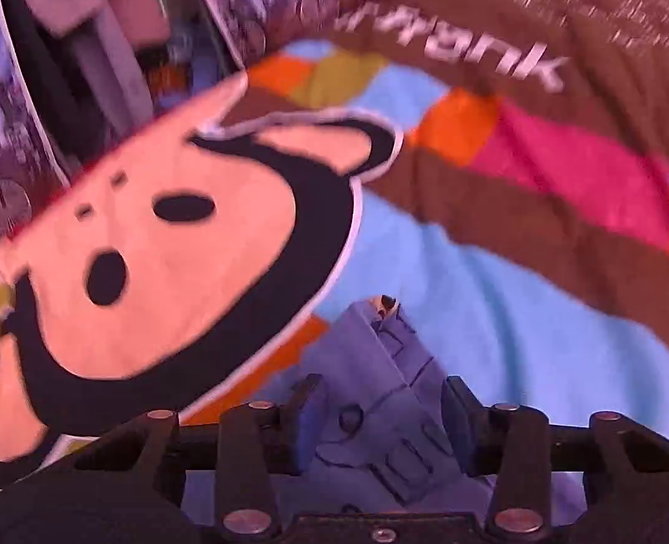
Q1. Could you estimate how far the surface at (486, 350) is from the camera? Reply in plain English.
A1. I'd estimate 0.20m.

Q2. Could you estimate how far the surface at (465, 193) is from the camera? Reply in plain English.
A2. I'd estimate 0.27m.

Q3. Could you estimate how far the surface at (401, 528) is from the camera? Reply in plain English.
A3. I'd estimate 0.06m.

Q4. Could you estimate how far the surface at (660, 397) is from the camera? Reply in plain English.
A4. I'd estimate 0.16m.

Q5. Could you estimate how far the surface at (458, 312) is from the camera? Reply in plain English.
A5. I'd estimate 0.21m.

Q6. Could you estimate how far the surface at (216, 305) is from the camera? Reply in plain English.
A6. I'd estimate 0.24m.

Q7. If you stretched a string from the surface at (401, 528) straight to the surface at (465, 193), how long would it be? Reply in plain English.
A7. Roughly 0.24m.

